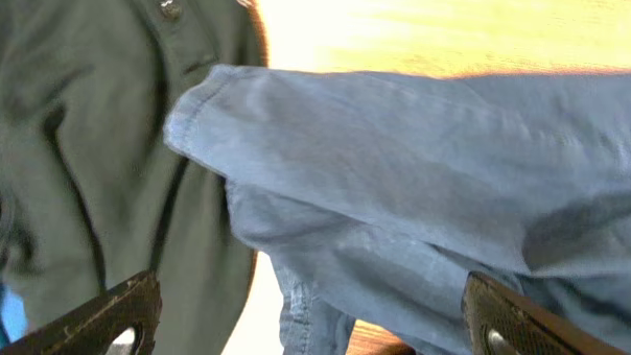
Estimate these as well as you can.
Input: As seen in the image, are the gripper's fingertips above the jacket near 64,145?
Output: No.
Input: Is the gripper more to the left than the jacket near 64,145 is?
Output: No
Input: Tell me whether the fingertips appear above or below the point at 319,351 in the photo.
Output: The fingertips appear above the point at 319,351 in the photo.
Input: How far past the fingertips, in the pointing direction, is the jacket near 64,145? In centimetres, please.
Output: About 11.6 centimetres along the axis.
